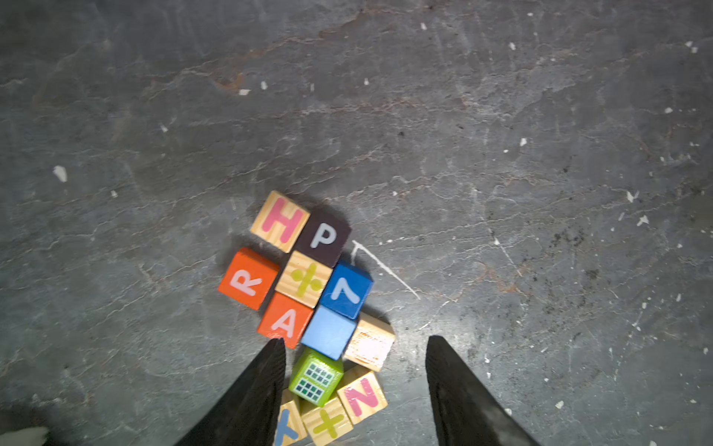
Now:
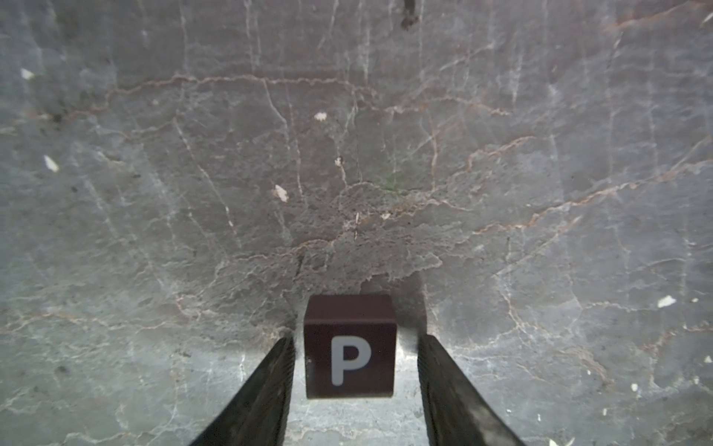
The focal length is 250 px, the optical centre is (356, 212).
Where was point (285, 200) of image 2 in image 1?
[515, 48]
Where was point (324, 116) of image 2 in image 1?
[532, 14]
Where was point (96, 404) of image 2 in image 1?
[414, 156]
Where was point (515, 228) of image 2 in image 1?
[603, 68]
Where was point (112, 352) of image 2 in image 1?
[429, 124]
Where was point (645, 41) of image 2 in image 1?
out of view
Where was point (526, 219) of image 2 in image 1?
[608, 64]
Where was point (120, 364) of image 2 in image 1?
[431, 131]
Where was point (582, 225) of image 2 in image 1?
[629, 68]
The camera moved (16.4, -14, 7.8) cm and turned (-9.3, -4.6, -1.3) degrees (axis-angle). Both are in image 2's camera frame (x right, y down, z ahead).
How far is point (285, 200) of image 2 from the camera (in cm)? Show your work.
In image 1: (515, 48)
Lens distortion: small, but non-square pixels can throw off triangulation
Depth ~ 8.3 cm
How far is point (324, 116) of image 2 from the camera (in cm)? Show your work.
In image 1: (532, 14)
Lens distortion: small, but non-square pixels can throw off triangulation
Depth ~ 7.7 cm
